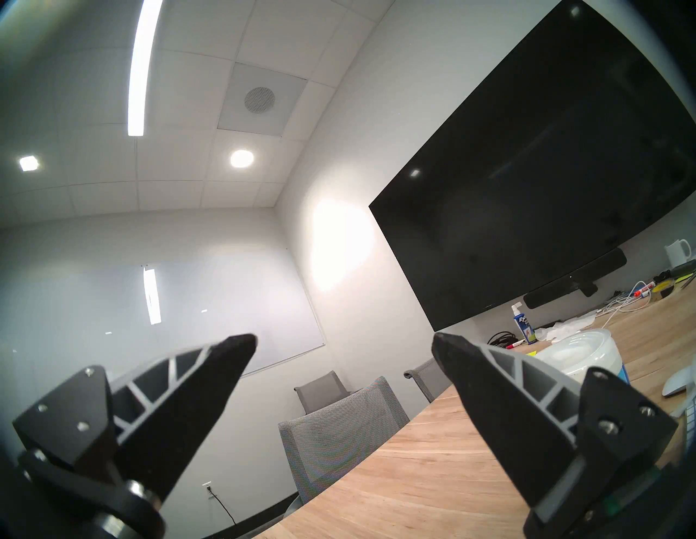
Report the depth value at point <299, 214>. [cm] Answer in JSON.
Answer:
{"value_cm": 280.9}
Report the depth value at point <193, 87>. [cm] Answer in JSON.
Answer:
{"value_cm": 160.9}
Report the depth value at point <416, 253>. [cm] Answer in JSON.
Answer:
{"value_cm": 159.9}
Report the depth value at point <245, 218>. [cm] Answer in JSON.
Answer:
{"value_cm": 301.4}
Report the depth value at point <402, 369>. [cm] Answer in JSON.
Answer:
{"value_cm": 200.2}
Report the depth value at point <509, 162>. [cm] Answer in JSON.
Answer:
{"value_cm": 112.1}
